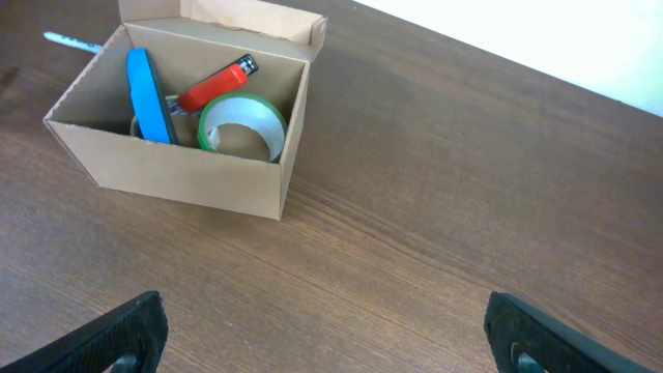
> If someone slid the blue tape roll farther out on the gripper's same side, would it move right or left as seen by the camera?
left
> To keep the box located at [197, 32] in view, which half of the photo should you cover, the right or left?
right
